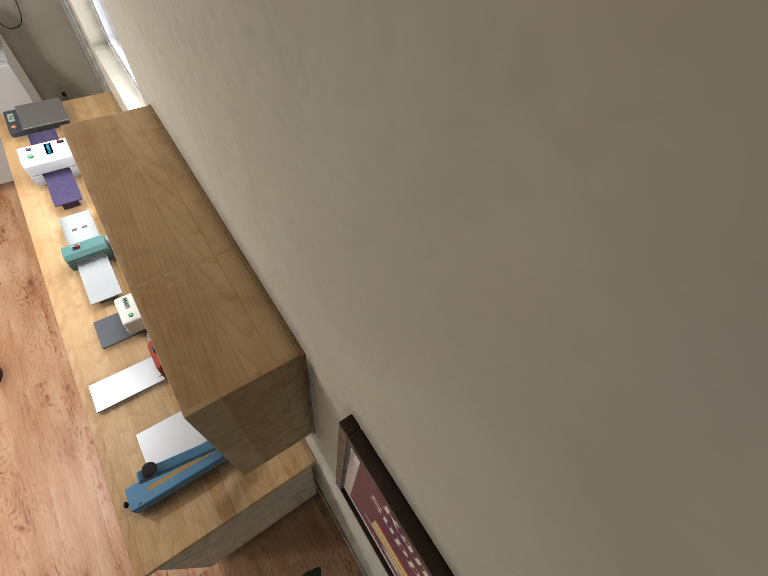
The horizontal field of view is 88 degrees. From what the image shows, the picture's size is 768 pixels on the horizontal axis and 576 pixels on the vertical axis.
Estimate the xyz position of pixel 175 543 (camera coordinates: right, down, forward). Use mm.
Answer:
(-661, 810, 1261)

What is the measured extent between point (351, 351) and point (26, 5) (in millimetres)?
4091

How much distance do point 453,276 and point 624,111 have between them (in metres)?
0.11

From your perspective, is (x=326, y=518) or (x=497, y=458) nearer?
(x=497, y=458)

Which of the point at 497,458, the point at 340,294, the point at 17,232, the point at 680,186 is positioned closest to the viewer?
the point at 680,186

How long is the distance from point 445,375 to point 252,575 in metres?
2.23

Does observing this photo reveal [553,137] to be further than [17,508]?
No

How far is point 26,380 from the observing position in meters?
2.31

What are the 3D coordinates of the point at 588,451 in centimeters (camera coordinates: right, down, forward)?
(8.8, 7.0, 17.1)

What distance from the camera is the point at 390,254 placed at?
24.7 cm

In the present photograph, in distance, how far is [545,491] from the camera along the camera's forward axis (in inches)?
8.44

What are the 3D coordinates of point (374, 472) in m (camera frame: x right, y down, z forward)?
(-0.012, 0.240, 0.517)

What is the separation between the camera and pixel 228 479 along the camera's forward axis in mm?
1378

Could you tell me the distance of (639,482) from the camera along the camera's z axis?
0.504ft

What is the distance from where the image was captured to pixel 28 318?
8.260 ft

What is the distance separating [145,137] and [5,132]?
208.3cm

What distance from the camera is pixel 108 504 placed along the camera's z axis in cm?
201.5

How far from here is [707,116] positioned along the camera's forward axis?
0.290 feet

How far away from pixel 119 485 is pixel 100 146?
1.10 meters

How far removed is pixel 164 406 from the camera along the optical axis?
4.888ft

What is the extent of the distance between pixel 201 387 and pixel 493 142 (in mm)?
608

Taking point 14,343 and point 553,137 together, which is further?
point 14,343

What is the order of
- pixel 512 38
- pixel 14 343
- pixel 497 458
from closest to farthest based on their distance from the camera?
pixel 512 38 < pixel 497 458 < pixel 14 343
